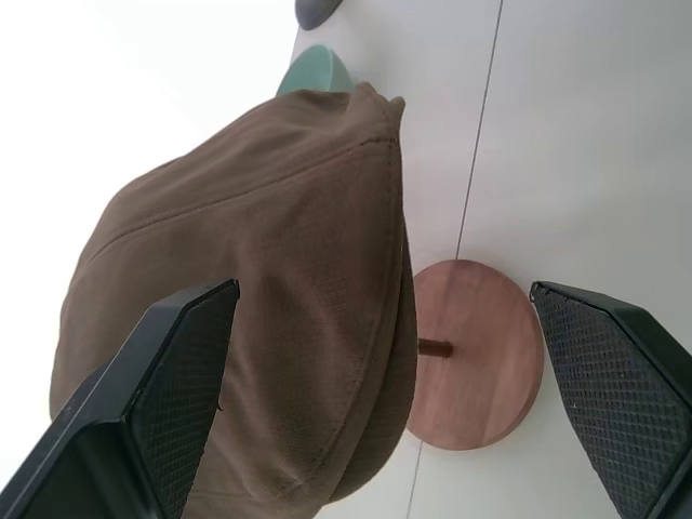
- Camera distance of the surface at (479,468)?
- 30.3 cm
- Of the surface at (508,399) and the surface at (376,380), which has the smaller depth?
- the surface at (376,380)
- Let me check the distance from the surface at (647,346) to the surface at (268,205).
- 10.6 cm
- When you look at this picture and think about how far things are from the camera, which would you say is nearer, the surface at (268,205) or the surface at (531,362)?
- the surface at (268,205)
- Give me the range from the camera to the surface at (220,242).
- 13.8 cm
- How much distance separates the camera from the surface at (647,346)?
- 6.8 cm
